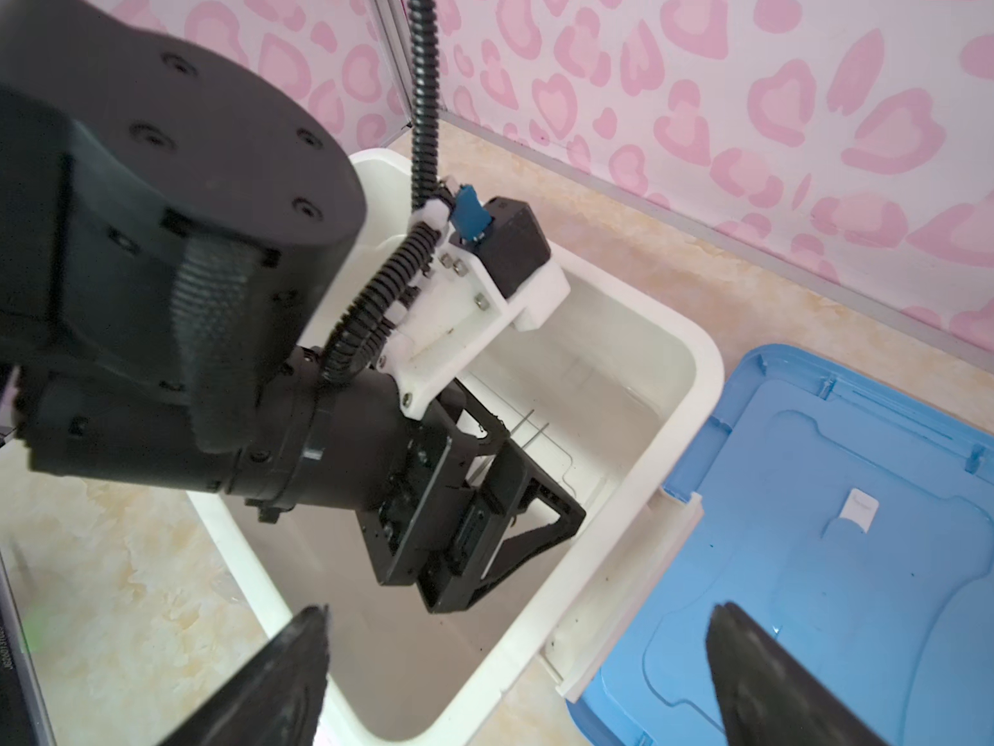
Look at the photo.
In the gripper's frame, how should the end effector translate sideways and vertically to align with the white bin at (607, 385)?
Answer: It's 6.7 cm right and 5.1 cm down.
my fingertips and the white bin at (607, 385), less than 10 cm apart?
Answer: No
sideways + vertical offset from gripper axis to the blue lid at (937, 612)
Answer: Shift 28.4 cm right and 17.0 cm down.
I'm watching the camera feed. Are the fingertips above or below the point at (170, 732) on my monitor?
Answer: In the photo, the fingertips are above the point at (170, 732).
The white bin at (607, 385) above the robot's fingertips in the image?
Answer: Yes.
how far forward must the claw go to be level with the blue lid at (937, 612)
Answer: 12.7 cm along the approach axis.
